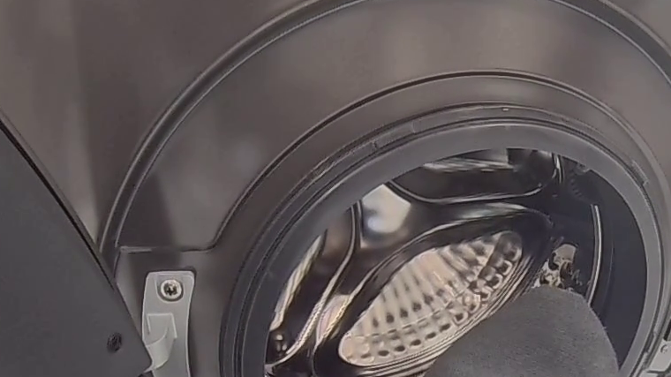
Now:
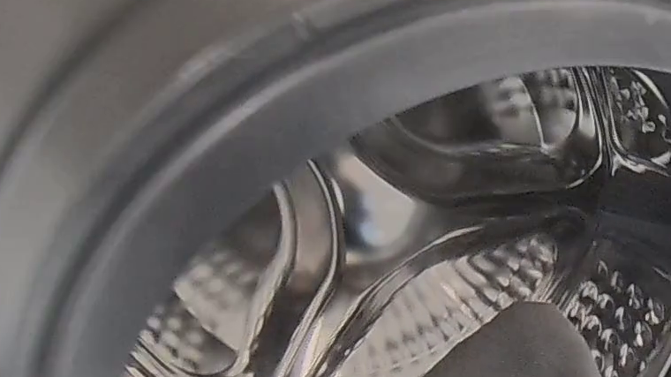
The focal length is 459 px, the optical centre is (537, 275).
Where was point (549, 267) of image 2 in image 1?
[516, 256]
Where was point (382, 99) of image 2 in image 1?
[402, 171]
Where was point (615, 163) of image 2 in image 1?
[561, 178]
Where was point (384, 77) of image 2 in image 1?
[403, 164]
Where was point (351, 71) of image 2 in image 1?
[392, 163]
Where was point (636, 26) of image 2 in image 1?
[502, 135]
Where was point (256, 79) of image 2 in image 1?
[360, 165]
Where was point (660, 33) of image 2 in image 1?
[515, 135]
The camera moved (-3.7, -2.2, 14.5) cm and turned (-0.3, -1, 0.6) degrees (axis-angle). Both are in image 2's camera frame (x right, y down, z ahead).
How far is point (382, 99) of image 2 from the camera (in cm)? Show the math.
In image 1: (402, 171)
Lens distortion: too large to triangulate
Depth ≈ 7.3 cm
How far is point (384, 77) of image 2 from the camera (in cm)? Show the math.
In image 1: (403, 164)
Lens distortion: too large to triangulate
Depth ≈ 7.1 cm
